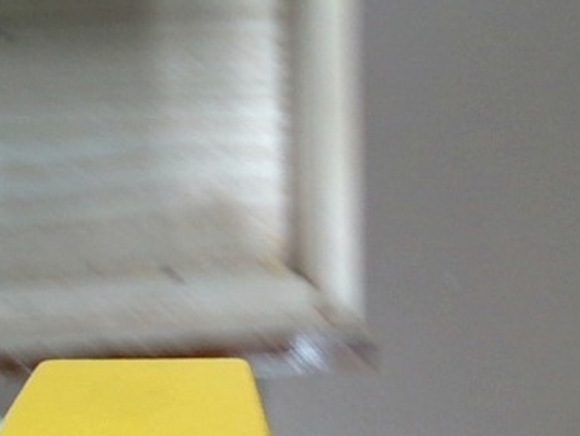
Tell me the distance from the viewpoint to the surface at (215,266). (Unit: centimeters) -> 28.0 cm.
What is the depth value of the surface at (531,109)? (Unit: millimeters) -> 415 mm.
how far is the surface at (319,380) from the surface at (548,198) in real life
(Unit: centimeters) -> 16.2 cm.
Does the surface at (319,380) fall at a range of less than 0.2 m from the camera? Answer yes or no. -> No.
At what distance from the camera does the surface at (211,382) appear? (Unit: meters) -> 0.152 m.
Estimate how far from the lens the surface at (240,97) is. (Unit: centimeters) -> 28.1 cm.
